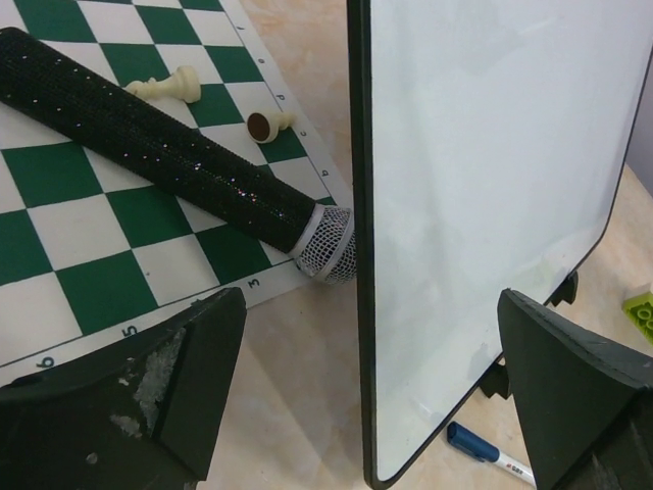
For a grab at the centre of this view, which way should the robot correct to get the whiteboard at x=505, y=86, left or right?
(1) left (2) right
(2)
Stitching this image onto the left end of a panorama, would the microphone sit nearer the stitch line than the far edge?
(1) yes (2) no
(2)
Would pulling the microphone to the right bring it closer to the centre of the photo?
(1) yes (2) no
(1)
